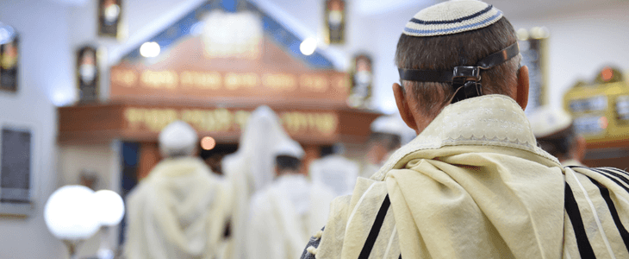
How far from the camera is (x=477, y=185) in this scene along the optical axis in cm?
99

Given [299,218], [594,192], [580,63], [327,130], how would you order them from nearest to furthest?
[594,192], [299,218], [580,63], [327,130]

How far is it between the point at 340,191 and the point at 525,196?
173 inches

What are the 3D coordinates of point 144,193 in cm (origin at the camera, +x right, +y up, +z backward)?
(-149, -56, -517)

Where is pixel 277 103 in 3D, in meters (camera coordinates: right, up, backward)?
(-0.68, 0.48, -10.77)

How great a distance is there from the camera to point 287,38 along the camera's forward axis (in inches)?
459

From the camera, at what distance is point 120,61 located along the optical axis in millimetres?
11023

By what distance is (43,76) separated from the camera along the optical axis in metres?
9.82

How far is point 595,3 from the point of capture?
869 centimetres

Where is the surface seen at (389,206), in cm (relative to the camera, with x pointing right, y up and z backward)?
(13, -13, -103)

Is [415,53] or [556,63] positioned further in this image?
[556,63]

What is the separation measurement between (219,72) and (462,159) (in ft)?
33.2

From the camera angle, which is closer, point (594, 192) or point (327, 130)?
point (594, 192)

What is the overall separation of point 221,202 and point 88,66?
6345 mm

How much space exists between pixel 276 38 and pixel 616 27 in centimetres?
601

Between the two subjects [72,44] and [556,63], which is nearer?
[556,63]

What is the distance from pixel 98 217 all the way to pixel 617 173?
11.5 feet

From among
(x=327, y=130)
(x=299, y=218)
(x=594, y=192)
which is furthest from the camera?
(x=327, y=130)

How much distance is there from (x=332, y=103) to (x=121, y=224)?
4379 millimetres

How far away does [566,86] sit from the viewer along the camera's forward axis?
8812 mm

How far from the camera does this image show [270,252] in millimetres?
4711

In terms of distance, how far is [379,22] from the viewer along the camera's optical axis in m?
11.7

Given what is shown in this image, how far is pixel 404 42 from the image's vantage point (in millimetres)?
1166
